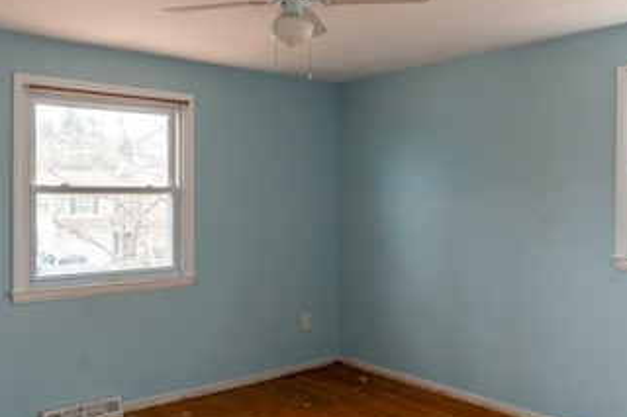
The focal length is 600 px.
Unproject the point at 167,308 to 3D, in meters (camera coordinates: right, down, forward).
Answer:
(-1.03, 0.71, 4.17)

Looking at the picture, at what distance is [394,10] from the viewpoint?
3217mm

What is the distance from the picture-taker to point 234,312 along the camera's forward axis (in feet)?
15.0

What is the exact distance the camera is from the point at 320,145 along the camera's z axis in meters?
5.14

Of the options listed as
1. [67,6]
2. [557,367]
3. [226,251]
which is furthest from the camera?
[226,251]

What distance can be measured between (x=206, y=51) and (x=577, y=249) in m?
2.65

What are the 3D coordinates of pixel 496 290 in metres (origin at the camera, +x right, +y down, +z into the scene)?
(1.24, 0.57, 4.16)

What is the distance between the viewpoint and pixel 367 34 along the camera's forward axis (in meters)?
3.64

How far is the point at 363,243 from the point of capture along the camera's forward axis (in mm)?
5082

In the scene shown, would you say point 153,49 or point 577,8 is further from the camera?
point 153,49

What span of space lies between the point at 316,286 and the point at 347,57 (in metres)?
1.93

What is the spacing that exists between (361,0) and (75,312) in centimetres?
261

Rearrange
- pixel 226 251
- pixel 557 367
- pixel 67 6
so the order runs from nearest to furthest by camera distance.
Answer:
pixel 67 6, pixel 557 367, pixel 226 251

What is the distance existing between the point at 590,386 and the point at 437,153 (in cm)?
186

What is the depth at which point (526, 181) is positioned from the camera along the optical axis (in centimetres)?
402

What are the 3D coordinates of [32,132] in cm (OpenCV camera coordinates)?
(-171, -46, 359)

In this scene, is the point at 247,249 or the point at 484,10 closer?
the point at 484,10

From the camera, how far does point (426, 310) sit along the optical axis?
4597 mm

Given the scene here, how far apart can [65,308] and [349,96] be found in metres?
2.85

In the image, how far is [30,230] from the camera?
355 centimetres

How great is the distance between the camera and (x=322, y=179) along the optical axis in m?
5.16

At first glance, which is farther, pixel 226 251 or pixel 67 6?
pixel 226 251

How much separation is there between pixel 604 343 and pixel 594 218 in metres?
0.74
